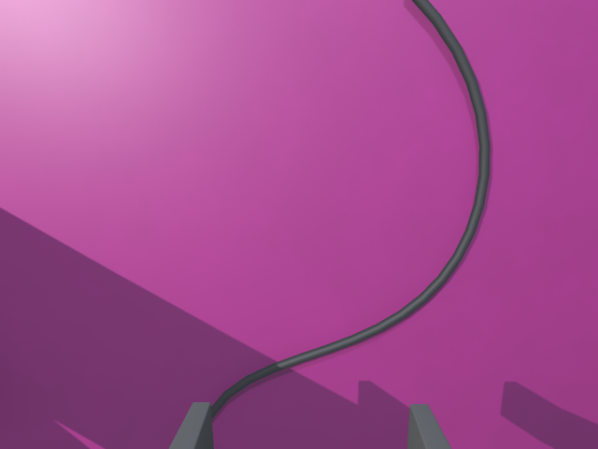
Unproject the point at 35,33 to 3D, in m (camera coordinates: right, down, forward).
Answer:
(-0.132, -0.095, 0.207)

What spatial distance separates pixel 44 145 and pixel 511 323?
0.280 metres

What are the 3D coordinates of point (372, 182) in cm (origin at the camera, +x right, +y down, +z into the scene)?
(4.0, -2.3, 22.5)

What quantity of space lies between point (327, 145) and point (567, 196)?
13.5 centimetres

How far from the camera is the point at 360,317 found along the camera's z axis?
244 millimetres

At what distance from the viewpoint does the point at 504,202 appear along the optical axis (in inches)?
8.96

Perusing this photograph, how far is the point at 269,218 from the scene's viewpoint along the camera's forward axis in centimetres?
23.0

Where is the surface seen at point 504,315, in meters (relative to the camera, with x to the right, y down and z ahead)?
(0.120, 0.053, 0.244)

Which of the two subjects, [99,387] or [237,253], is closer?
[237,253]

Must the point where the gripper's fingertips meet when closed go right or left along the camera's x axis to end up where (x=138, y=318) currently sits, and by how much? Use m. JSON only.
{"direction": "left", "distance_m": 0.098}

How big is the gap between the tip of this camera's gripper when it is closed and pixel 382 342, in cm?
10.7

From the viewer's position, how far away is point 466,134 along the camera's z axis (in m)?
0.219

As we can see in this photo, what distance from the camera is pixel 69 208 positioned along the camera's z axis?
0.228 meters

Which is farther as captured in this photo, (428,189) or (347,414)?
(347,414)

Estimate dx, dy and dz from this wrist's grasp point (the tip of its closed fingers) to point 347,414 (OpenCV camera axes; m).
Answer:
(0.026, 0.045, 0.108)

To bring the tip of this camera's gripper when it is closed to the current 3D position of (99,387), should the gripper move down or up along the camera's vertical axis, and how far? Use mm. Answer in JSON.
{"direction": "down", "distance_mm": 26}

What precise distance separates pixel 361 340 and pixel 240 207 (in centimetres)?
10.4

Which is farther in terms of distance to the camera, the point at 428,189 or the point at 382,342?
the point at 382,342

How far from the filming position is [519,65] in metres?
0.211

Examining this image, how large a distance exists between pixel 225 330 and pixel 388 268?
0.102 meters

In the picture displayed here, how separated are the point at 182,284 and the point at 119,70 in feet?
0.390

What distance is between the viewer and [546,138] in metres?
0.220

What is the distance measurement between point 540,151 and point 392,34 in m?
0.100

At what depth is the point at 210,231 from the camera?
23.2 centimetres

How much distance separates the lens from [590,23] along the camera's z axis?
206 millimetres
